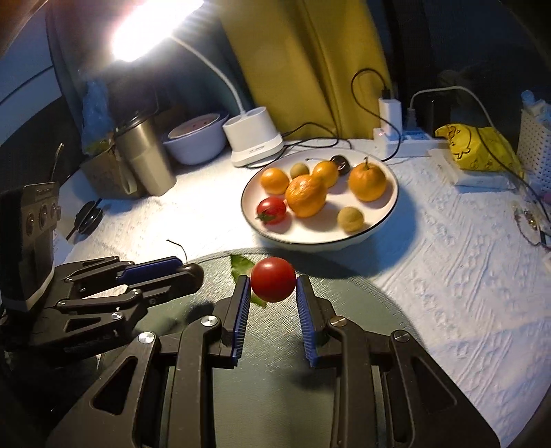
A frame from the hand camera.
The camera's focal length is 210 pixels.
Roughly how far is the white oval plate at pixel <316, 234> from the green leaf at pixel <241, 266> in the actual scene? Roughly is fine. 0.08m.
Is the white oval plate at pixel <316, 234> or the red cherry tomato at pixel <272, 276> the nearer one? The red cherry tomato.
